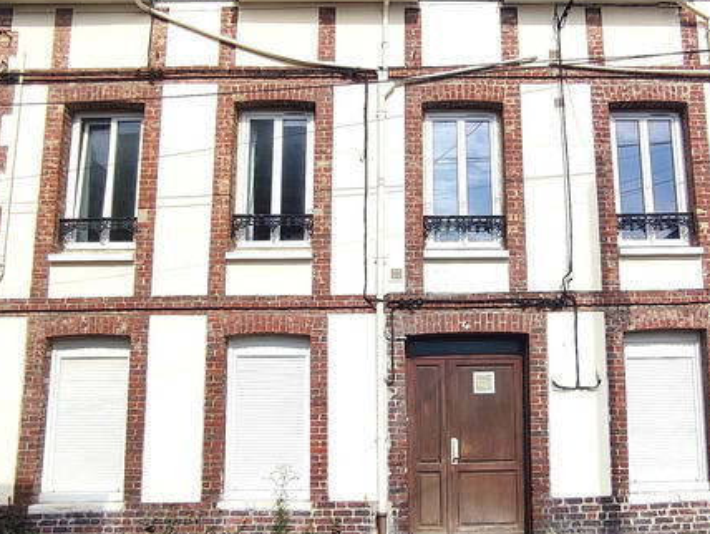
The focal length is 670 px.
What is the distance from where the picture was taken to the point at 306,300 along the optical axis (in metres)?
8.48

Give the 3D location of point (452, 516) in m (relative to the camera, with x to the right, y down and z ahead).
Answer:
(1.21, 3.04, 8.01)

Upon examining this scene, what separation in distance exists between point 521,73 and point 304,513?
6.23 meters

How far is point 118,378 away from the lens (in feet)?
28.5

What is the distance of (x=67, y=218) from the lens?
923 cm

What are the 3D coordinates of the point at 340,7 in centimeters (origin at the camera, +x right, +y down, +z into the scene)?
(-14, -354, 935)

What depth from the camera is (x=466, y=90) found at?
350 inches

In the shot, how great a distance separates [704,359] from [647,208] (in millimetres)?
2088

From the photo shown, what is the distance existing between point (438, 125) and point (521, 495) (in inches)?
194

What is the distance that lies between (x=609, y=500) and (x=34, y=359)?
23.5 feet

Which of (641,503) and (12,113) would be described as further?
(12,113)

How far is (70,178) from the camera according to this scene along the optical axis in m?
9.42

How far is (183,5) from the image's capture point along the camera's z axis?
9593mm

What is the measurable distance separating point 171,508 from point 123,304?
8.37ft

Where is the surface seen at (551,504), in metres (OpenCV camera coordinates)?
(2.35, 2.82, 7.69)

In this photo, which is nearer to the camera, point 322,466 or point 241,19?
point 322,466

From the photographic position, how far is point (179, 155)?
29.9ft

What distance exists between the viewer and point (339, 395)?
27.0 feet

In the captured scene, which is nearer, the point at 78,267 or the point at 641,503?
the point at 641,503

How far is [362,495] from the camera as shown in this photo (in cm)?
794

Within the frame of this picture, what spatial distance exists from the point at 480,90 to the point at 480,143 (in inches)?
27.2
